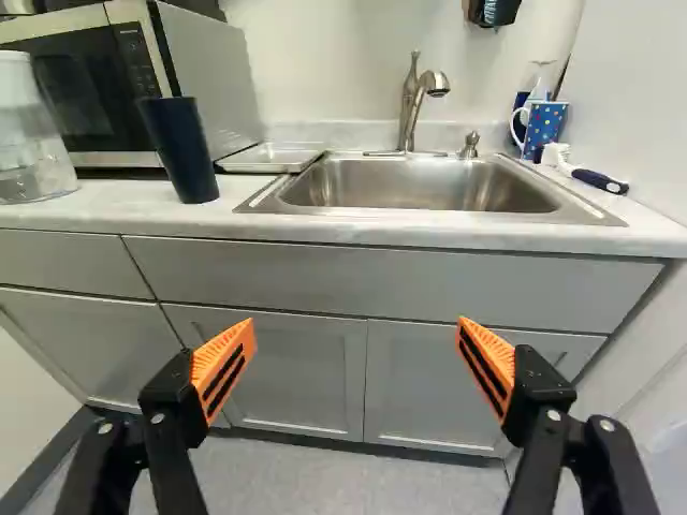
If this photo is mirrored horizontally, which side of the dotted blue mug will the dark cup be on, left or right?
Right.

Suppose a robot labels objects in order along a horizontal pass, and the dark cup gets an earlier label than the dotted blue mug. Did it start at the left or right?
Left.

